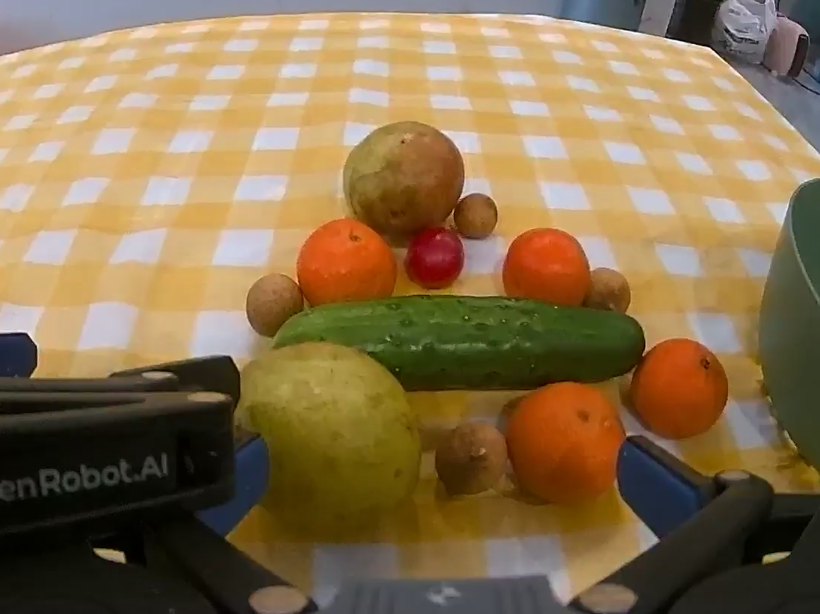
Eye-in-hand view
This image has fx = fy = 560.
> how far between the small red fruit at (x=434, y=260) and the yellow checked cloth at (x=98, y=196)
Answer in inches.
Around 8.7 in.
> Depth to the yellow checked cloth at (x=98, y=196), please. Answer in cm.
Around 30.1 cm.
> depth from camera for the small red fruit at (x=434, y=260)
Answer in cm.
Around 26.8 cm.
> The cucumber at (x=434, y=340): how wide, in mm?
Around 37 mm.
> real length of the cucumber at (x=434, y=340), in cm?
Around 15.4 cm.
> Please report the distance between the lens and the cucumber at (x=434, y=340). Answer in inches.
Around 8.5 in.
